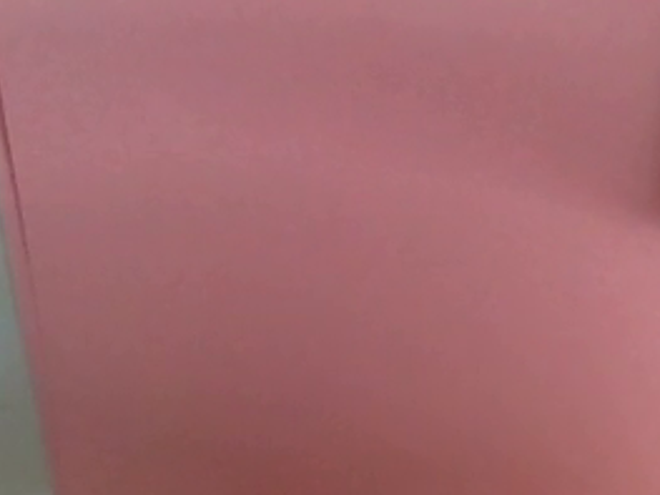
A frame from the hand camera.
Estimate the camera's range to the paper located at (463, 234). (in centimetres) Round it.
10 cm
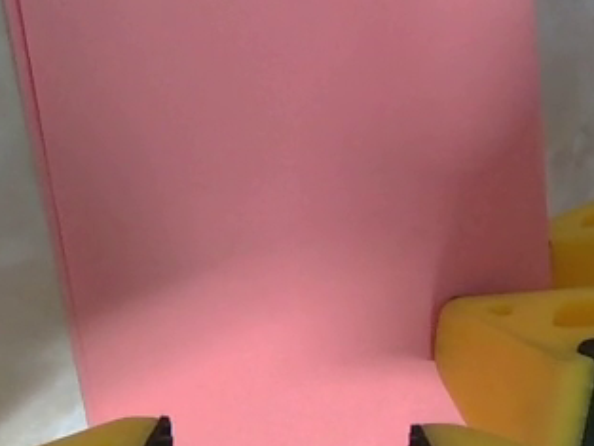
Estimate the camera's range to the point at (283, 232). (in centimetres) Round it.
13 cm
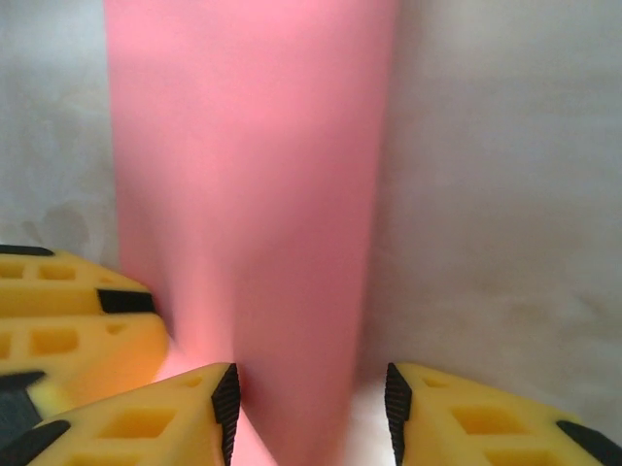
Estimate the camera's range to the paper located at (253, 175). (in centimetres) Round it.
10 cm
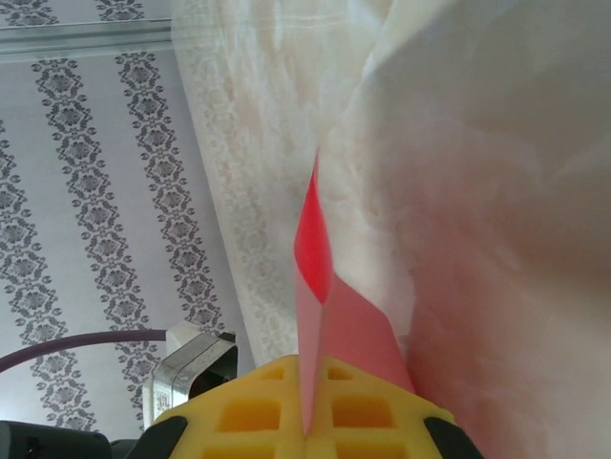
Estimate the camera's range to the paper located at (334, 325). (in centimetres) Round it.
14 cm
